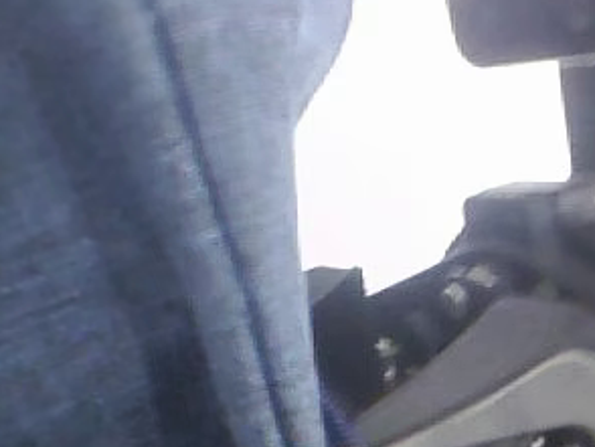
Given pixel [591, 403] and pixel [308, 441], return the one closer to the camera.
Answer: pixel [308, 441]
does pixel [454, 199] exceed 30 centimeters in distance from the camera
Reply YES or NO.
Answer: YES
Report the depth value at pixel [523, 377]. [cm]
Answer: 16.2
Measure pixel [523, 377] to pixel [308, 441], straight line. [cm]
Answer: 7.3
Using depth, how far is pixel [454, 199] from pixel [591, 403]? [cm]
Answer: 46.8
